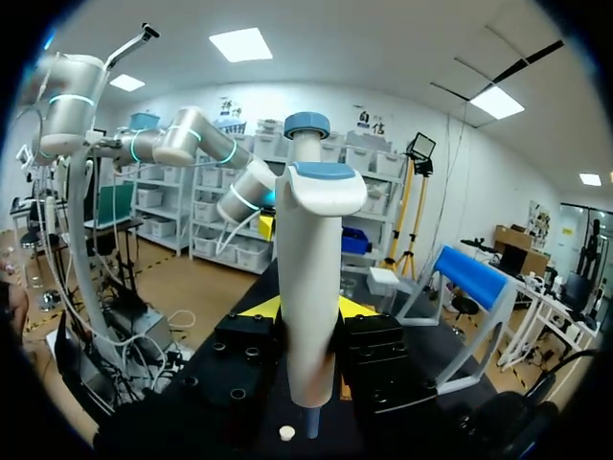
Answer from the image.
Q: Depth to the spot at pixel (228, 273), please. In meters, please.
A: 2.202 m
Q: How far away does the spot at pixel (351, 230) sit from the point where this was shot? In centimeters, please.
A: 247.6 cm
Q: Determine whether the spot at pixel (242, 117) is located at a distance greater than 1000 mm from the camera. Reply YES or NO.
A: YES
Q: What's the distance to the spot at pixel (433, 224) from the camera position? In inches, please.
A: 95.4 in
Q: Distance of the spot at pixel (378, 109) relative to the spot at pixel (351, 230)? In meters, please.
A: 1.663 m
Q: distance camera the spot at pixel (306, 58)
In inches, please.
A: 69.8 in
